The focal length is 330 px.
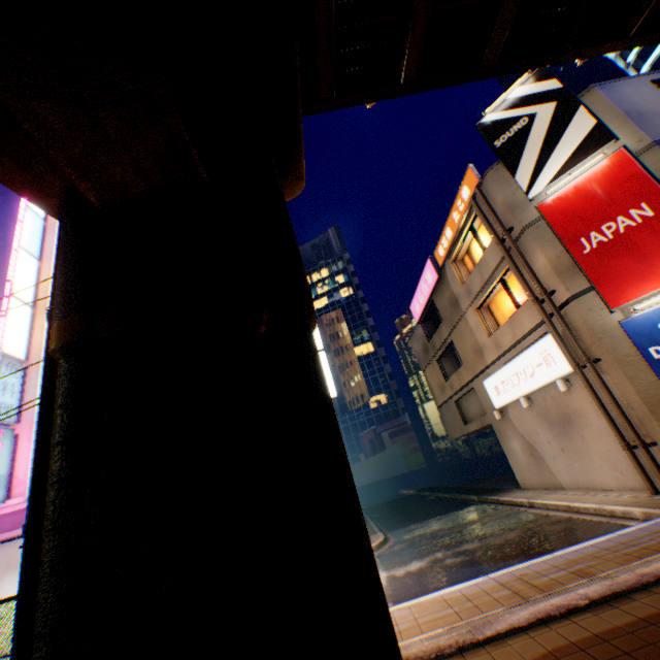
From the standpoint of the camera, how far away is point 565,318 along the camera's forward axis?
36.0ft

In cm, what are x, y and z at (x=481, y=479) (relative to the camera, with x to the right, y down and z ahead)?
(1191, 1175, 2602)

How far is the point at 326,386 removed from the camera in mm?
3770

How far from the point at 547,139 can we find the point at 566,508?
12.5 m

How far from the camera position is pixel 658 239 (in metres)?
9.22

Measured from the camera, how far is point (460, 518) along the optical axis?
14.7 metres

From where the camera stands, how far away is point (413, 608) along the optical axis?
637 cm

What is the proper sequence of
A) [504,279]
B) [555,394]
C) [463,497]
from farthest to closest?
1. [463,497]
2. [504,279]
3. [555,394]

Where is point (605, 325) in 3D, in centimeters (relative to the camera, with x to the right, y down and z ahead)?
(824, -14, 985)

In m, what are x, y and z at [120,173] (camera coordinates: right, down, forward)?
(-2.51, -1.87, 3.95)

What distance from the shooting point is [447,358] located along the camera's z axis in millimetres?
23250

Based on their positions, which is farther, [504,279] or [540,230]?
[504,279]

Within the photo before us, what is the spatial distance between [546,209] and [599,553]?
1001 cm

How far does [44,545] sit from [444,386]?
22.5 metres

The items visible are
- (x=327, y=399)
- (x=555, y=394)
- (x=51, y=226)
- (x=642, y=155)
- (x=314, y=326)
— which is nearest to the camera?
(x=327, y=399)

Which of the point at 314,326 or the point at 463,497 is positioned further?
the point at 463,497

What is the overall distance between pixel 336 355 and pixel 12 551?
3460 centimetres

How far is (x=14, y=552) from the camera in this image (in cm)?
1553

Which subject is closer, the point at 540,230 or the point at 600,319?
the point at 600,319

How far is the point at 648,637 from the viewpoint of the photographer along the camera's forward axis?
11.5ft

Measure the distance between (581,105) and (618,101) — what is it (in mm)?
964

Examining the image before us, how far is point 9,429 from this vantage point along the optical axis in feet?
51.9

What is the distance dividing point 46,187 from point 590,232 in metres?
13.6
